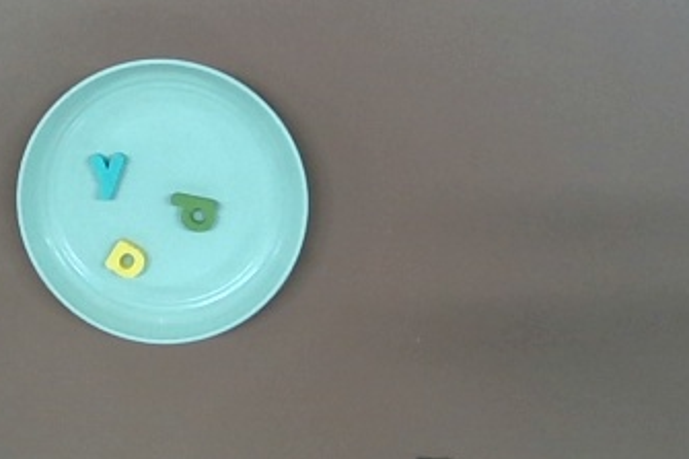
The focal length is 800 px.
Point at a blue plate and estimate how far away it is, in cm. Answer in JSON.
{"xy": [163, 243], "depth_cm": 56.9}
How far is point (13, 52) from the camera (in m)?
0.55
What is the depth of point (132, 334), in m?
0.57
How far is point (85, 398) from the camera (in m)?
0.60
